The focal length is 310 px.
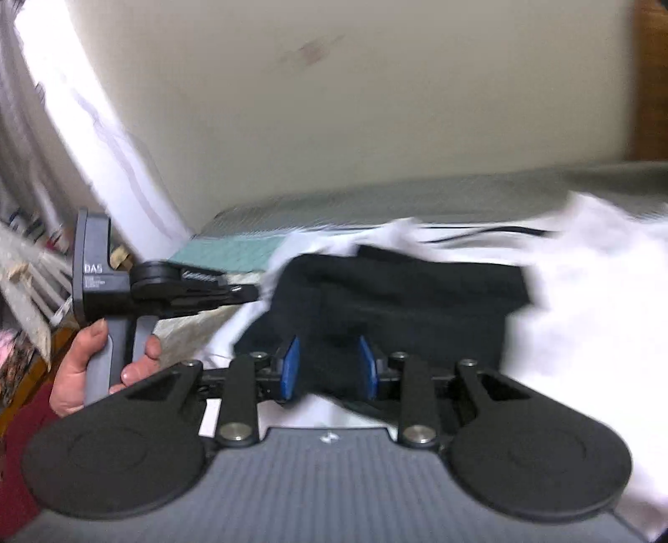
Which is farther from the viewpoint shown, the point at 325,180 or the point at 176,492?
the point at 325,180

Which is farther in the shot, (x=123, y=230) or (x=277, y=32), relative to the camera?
(x=123, y=230)

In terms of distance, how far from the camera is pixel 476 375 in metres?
0.078

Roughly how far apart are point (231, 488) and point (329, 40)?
35.6 centimetres

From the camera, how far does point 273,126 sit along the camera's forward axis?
0.393 m

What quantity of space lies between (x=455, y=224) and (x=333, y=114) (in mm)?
193

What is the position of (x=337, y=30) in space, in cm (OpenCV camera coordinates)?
(0.3, -24.9, 24.4)

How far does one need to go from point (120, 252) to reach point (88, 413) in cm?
75.4

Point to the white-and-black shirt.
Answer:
[584, 300]

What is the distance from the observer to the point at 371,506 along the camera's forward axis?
0.131ft

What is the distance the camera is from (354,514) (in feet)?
0.126

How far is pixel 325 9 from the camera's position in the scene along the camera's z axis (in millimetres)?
231

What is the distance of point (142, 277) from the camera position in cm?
16.6

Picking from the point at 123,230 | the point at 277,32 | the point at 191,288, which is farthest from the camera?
the point at 123,230

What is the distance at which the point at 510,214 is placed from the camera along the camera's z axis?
22.7 centimetres

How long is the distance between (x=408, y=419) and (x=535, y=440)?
0.098 ft

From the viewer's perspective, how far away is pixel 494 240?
213mm

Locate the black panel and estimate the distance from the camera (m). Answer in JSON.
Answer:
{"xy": [396, 300], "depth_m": 0.208}

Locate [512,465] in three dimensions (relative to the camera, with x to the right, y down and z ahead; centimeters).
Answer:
(3.4, 3.7, 4.4)
